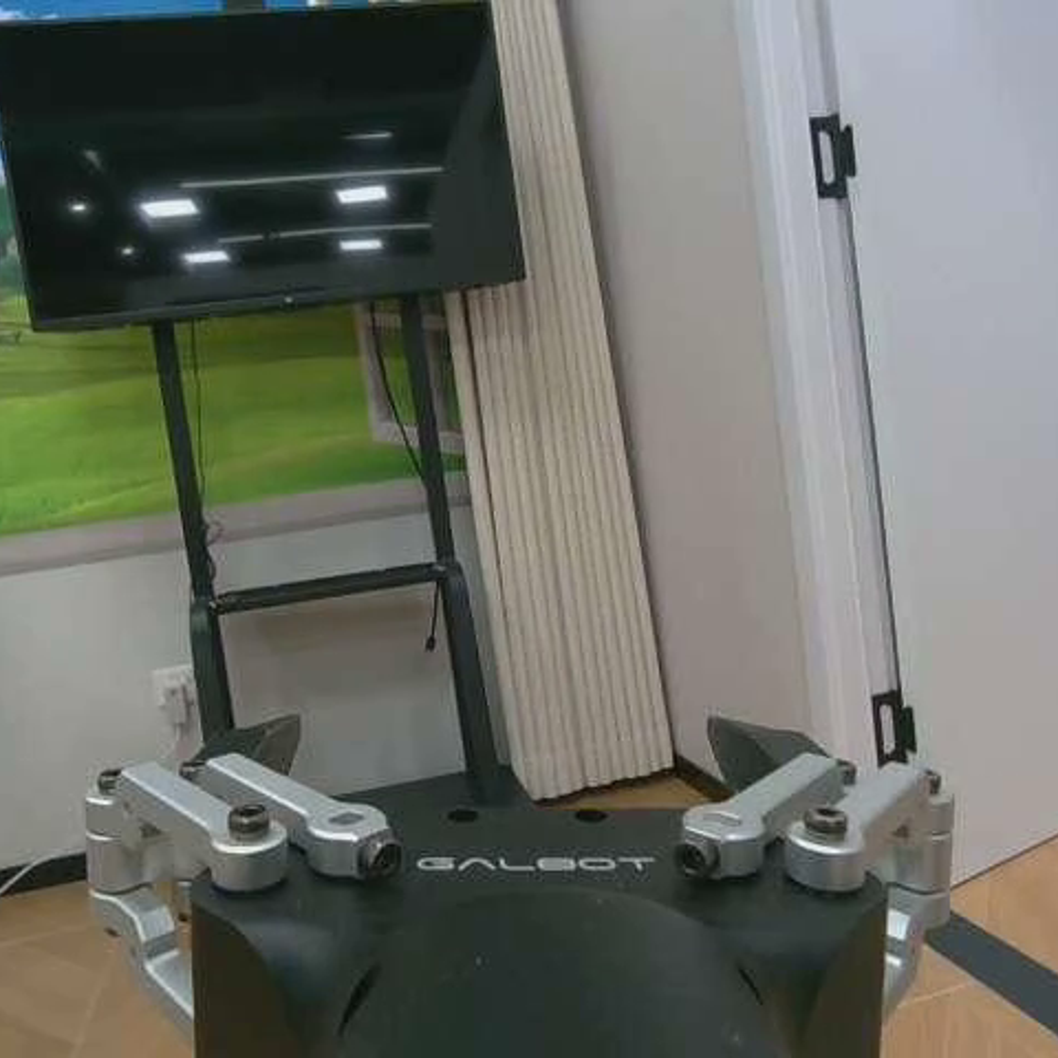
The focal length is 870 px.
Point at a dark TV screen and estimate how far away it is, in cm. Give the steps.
Location: (254, 157)
Endpoints: (7, 180), (504, 126)
Size in the image = sqrt((504 - 7)^2 + (180 - 126)^2) = 500 px
Physical size: about 95.3 cm
Depth = focal length * physical size / size in the image = 870 * 95.3 / 500 = 165.8 cm
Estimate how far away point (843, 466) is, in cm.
137.2
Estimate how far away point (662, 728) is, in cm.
201.8
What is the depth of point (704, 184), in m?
1.527
